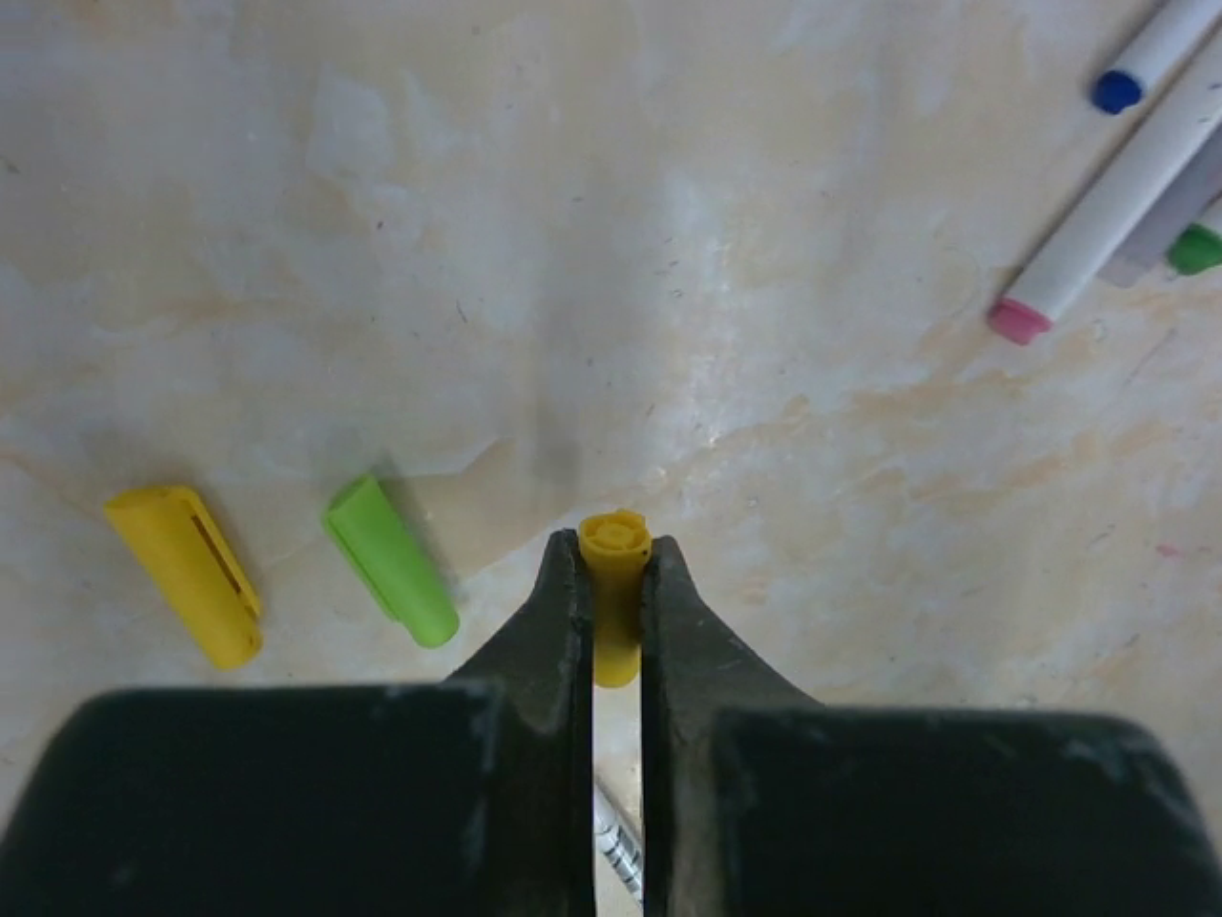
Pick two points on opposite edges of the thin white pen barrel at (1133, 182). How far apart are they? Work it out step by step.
Real size ≈ 1.3 cm
Opposite edges: (1109, 163), (1153, 199)
Size in the image = √((1153 − 1109)² + (199 − 163)²) = 57 px
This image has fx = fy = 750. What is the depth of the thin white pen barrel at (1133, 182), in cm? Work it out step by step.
Distance = focal length × real size / size in the image = 750 × 1.3 / 57 = 17.1 cm
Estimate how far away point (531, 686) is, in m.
0.078
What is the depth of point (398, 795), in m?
0.032
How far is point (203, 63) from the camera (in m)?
0.120
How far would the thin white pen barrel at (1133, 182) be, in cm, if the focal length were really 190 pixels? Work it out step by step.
Distance = focal length × real size / size in the image = 190 × 1.3 / 57 = 4.3 cm
